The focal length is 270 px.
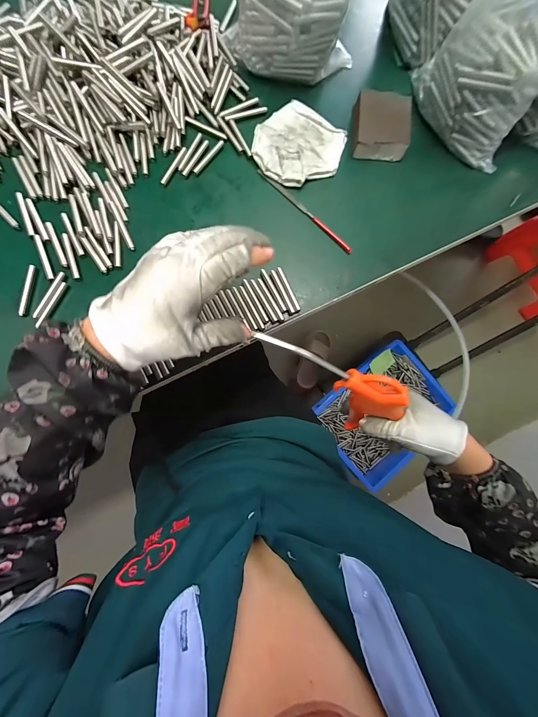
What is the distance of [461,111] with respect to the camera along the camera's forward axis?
33.0 centimetres

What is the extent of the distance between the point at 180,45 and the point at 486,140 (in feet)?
1.355

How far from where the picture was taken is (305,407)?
103.1 cm

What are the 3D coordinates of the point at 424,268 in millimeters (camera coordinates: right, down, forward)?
(782, -451, 1347)

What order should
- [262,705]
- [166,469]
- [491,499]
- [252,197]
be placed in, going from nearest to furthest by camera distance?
[262,705] → [491,499] → [252,197] → [166,469]

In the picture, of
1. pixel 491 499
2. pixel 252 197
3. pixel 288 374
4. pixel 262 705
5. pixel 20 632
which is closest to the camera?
pixel 262 705

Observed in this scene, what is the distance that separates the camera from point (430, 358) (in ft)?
3.443

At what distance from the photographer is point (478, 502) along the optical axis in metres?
0.266

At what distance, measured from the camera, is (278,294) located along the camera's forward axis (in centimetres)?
32.0

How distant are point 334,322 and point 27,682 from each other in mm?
1071

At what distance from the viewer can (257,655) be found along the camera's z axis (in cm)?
15.4

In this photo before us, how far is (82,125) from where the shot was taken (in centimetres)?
32.8

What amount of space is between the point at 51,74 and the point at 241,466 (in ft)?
1.761

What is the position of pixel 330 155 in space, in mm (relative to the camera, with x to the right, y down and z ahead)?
(82, -272, 358)

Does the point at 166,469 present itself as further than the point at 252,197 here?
Yes

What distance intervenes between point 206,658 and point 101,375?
0.583ft

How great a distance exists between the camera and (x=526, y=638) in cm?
17.6

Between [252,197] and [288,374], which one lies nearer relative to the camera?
[252,197]

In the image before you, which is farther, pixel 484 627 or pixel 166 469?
pixel 166 469

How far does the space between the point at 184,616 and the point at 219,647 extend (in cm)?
2.6

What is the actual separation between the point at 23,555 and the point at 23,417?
99mm

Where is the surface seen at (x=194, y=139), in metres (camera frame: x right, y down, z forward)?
(-0.097, -0.283, 0.346)

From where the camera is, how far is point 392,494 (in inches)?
42.17
